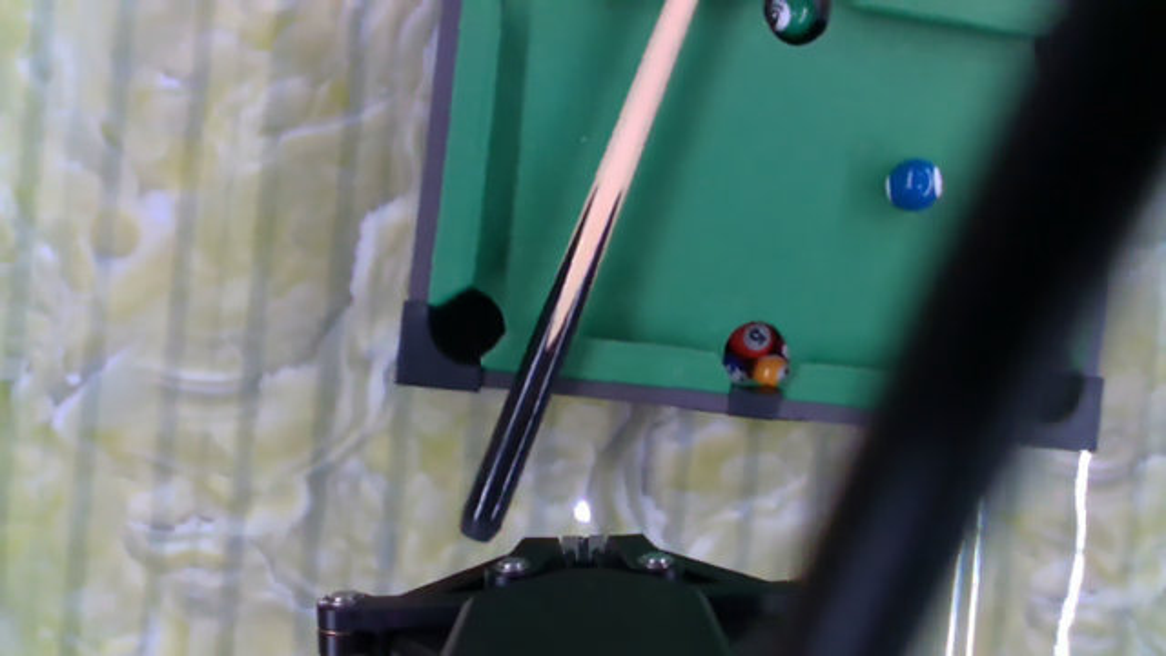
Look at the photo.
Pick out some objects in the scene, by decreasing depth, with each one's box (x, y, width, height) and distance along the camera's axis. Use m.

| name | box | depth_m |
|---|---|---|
| blue billiard ball | [723, 354, 28, 30] | 0.440 |
| red billiard ball | [729, 323, 56, 36] | 0.439 |
| orange billiard ball | [752, 355, 37, 33] | 0.439 |
| green mini pool table | [397, 0, 707, 448] | 0.417 |
| blue billiard ball | [885, 159, 59, 52] | 0.398 |
| wooden cue stick | [461, 0, 239, 541] | 0.370 |

